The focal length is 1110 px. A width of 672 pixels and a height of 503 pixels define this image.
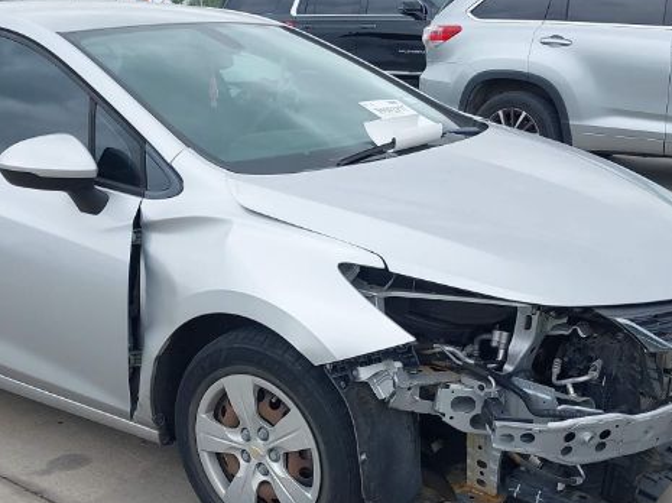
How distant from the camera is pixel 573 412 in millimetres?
2947

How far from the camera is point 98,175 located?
3.59 m

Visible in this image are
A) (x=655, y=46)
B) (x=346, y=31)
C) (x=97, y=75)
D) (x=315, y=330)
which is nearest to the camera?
(x=315, y=330)

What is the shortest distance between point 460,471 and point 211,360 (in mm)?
799

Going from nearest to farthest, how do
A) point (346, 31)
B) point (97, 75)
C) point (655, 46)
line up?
point (97, 75)
point (655, 46)
point (346, 31)

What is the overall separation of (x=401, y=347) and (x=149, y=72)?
1.42m

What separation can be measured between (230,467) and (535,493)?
943 mm

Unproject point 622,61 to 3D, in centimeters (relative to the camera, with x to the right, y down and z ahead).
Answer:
(208, -139, 834)

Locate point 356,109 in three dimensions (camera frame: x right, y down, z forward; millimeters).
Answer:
(74, -531, 4174)

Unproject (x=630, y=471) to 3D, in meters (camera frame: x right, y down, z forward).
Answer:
(0.85, 0.64, 3.28)

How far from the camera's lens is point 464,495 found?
3236mm

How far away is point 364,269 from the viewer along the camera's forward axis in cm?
315

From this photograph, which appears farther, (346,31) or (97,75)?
(346,31)

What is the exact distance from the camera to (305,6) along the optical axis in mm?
12745

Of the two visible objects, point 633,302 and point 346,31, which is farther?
point 346,31

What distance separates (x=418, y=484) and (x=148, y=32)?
199cm

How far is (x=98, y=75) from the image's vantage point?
369 cm

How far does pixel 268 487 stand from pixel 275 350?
0.49 metres

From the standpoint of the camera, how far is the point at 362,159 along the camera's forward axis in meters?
3.76

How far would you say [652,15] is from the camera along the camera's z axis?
8340 mm

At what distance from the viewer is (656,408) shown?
10.4 feet

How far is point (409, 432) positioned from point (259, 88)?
1.51 meters

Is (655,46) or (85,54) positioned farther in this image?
(655,46)
